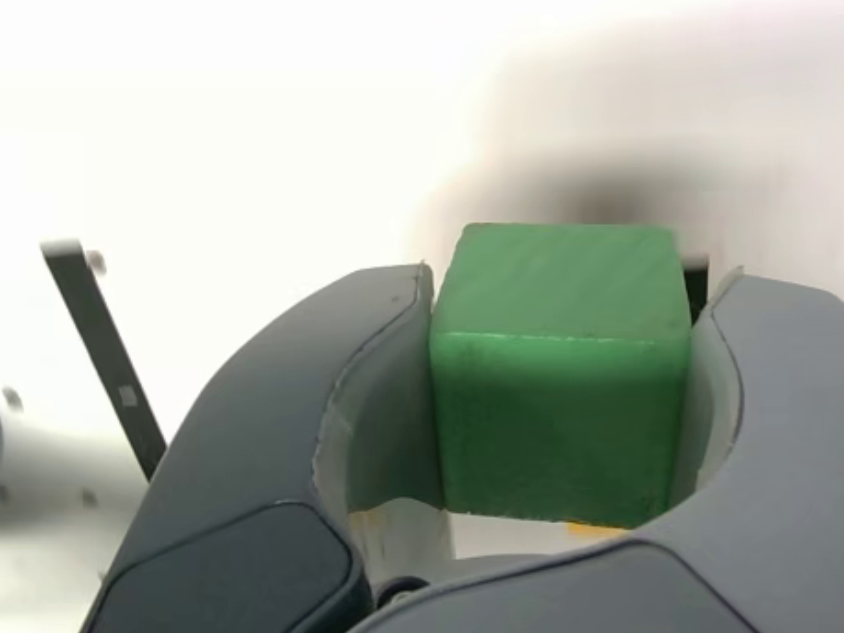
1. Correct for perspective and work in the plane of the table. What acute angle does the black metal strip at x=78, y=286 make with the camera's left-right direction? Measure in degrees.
80
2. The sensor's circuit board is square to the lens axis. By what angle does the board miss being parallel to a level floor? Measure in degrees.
29
